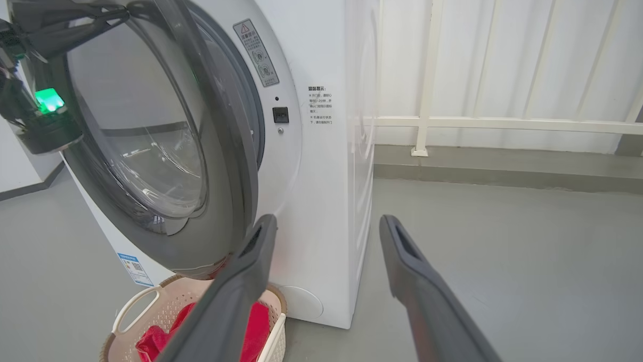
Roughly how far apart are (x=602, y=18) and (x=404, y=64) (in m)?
0.683

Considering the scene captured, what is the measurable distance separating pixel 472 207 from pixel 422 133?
0.351 metres

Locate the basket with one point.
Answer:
(139, 303)

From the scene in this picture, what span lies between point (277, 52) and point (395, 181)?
902 mm

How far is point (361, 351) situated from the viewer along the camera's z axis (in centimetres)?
51.2

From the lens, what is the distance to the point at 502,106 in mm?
1046

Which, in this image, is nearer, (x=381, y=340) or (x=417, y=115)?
(x=381, y=340)

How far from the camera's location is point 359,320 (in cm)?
57.2

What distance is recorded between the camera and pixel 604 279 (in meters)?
0.610

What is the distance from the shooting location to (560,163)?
1024 mm

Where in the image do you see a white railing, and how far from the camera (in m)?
(511, 122), 1.012 m

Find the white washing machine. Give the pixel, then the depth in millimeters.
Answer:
[325,201], 386 millimeters

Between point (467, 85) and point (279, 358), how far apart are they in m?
1.126

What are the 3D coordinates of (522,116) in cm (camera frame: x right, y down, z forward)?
(79.8, -25.6, 102.2)

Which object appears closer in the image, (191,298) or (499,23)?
(191,298)

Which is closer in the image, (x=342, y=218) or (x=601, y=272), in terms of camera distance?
(x=342, y=218)

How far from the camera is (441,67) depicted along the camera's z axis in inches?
40.65

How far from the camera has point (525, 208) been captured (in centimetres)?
90.1

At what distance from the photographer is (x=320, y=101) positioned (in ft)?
1.045

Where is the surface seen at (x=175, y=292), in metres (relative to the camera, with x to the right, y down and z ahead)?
(-0.306, 0.233, 0.536)
